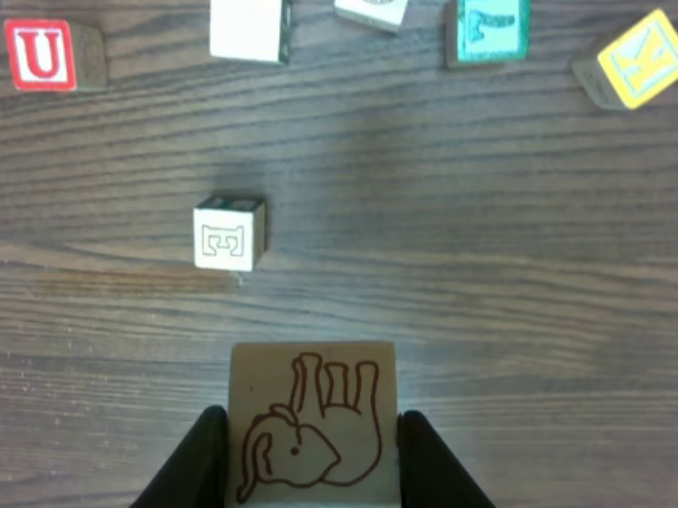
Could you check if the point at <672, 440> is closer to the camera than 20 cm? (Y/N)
N
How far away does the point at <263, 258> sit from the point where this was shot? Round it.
around 28 cm
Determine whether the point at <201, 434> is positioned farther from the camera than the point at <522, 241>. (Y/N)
N
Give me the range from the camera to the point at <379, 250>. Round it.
around 27 cm
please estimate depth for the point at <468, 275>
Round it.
around 27 cm
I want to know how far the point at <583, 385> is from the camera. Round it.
around 29 cm
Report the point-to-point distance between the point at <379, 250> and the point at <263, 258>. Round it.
around 6 cm
